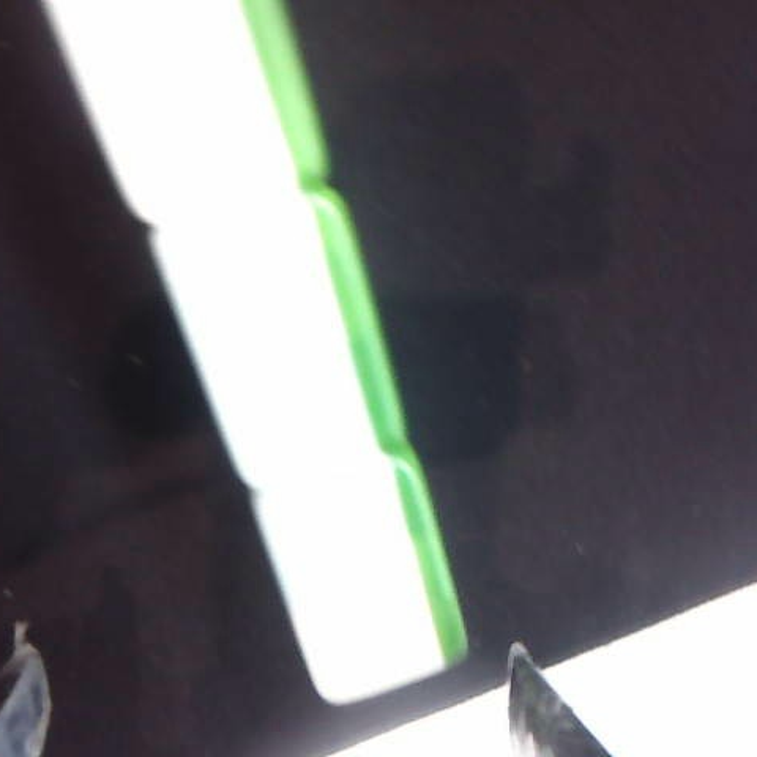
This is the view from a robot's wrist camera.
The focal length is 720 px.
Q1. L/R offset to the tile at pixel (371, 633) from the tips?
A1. right: 1.3 cm

